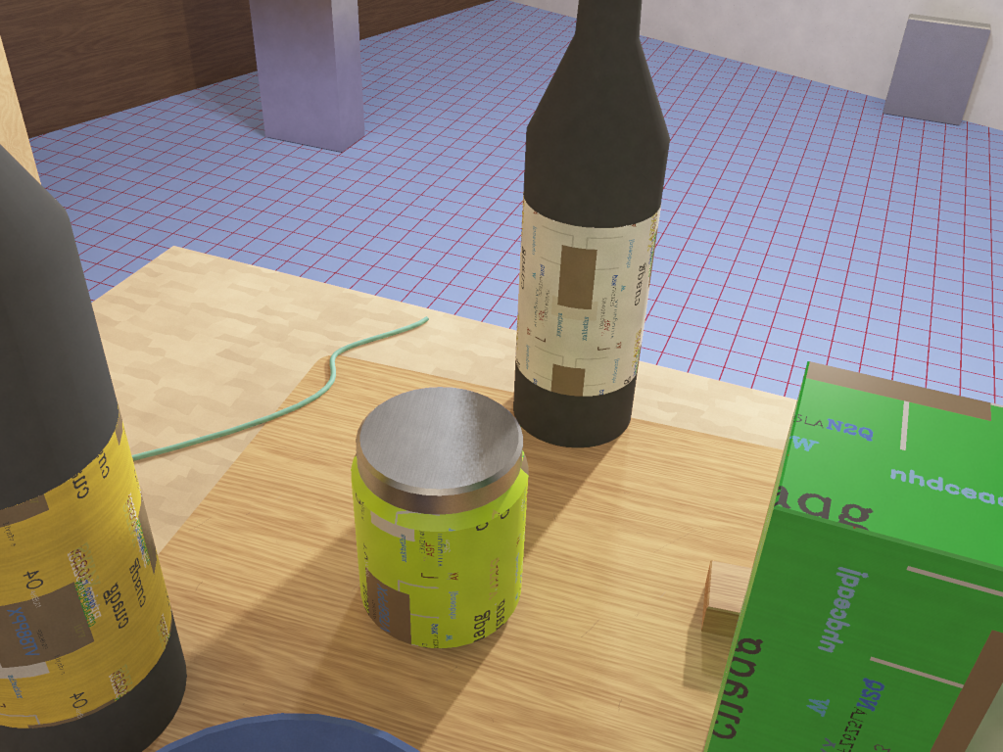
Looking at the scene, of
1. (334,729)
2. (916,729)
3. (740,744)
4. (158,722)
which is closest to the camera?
(916,729)

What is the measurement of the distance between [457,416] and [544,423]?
0.149 metres

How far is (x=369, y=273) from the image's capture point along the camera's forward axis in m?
2.053

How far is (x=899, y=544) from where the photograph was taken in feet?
0.833

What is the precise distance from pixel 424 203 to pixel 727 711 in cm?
209.8

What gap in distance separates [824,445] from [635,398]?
1.141 feet

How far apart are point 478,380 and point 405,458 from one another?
227 millimetres

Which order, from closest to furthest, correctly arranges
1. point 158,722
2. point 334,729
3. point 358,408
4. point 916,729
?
point 916,729 < point 334,729 < point 158,722 < point 358,408

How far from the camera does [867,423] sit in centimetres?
29.3

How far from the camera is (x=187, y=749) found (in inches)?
14.70

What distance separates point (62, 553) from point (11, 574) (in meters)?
0.017

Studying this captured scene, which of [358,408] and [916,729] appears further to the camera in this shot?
[358,408]

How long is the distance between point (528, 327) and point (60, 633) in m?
0.296

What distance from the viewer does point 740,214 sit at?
2329 mm

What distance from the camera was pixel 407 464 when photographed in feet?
1.366

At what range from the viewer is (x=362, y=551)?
448 mm

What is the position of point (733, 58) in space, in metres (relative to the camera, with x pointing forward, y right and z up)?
(3.269, 0.786, 1.079)

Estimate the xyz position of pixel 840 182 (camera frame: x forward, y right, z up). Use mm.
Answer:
(2496, 879, 501)

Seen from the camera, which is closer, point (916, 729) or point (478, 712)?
point (916, 729)

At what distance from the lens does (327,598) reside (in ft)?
1.602

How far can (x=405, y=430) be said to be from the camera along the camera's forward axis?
435 millimetres

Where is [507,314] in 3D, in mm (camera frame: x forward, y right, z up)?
(1938, 13, 123)

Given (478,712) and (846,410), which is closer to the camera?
(846,410)
